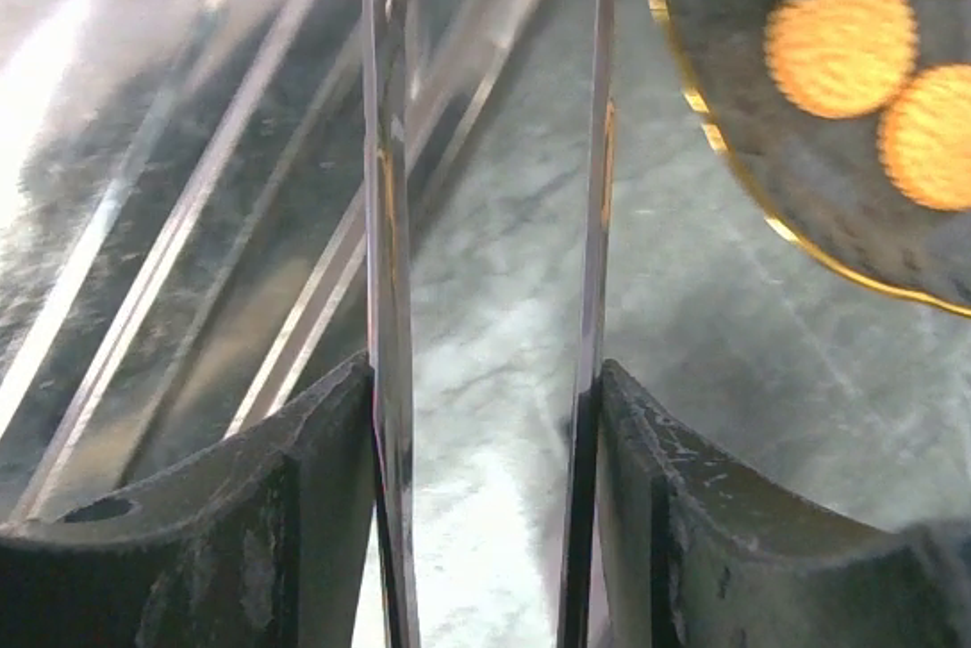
<question>If the orange biscuit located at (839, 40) swapped spots with whatever lies at the centre of the frame, would the centre item head left or right?</question>
<answer>right</answer>
<question>Which vertical edge of the frame is the closest one to the orange biscuit, left or right?</question>
<answer>right</answer>
